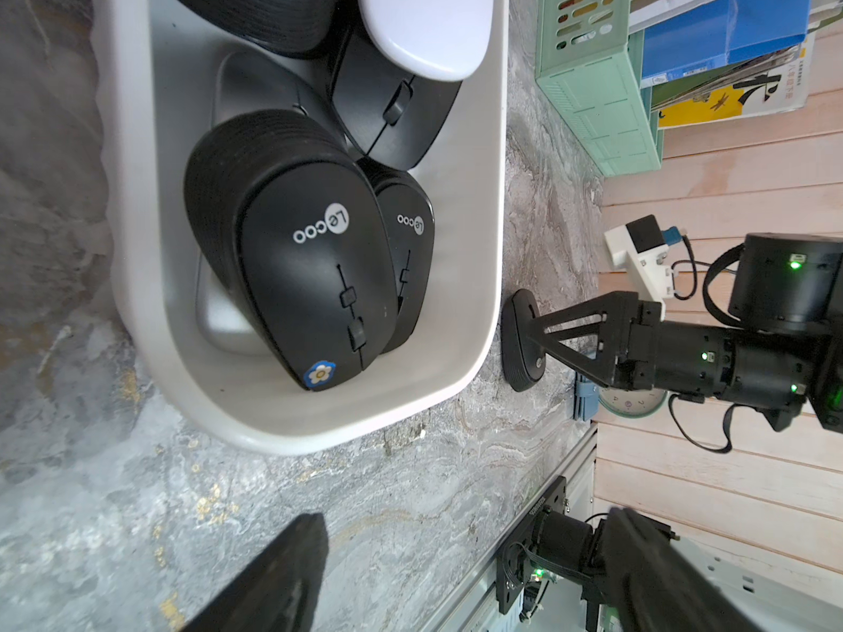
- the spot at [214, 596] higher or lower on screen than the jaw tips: Lower
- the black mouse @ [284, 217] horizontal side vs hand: Left
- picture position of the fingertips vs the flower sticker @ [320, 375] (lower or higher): Lower
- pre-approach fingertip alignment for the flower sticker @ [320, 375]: 57 millimetres left / 6 millimetres up
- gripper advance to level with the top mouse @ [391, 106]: 116 millimetres
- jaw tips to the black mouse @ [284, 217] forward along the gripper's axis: 46 millimetres
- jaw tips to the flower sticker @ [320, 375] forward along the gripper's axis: 55 millimetres
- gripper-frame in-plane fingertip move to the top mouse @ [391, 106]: 32 millimetres left / 95 millimetres up
